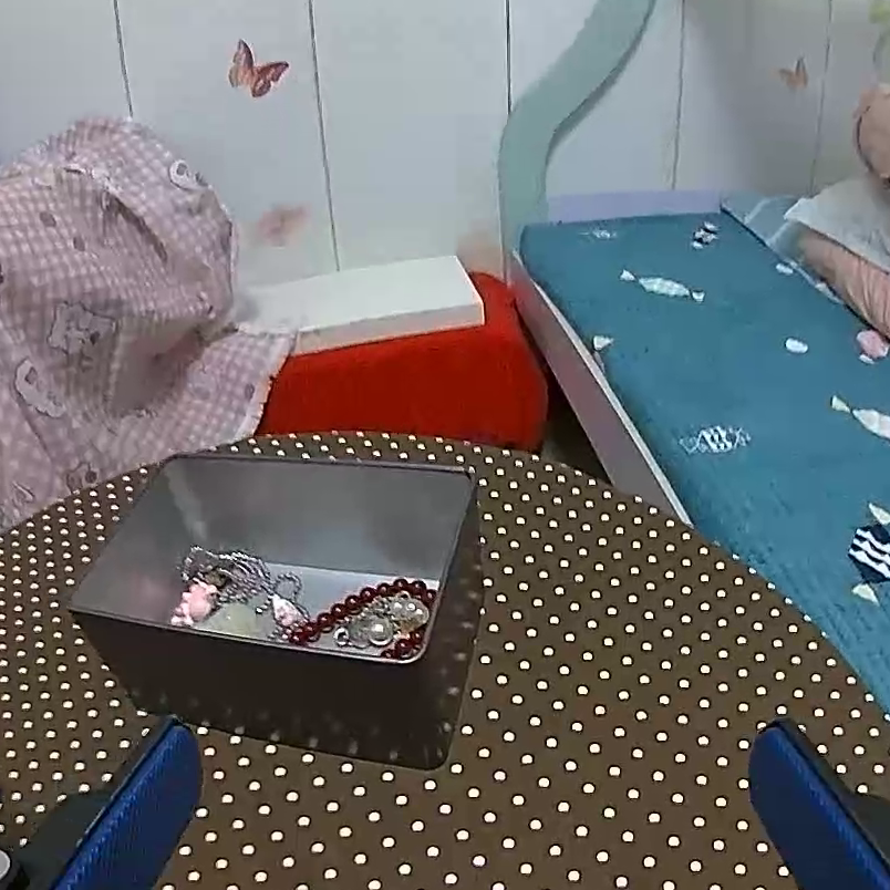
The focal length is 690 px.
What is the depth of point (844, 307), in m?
1.126
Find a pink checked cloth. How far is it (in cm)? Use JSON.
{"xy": [28, 334], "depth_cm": 72.2}
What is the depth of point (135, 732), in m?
0.258
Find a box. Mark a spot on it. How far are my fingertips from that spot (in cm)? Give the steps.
Where the fingertips would meet: pixel (479, 721), depth ≈ 12.9 cm
Box: pixel (341, 529), depth ≈ 29.6 cm
Ahead = object depth - fingertip depth = 29.6 - 12.9 = 16.7 cm
Right of the fingertips ≈ -5.9 cm
Down from the fingertips ≈ -3.8 cm
Straight-line distance = sqrt(ahead^2 + right^2 + down^2) = sqrt(16.7^2 + (-5.9)^2 + (-3.8)^2) = 18.1 cm
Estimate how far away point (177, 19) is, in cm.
97.7
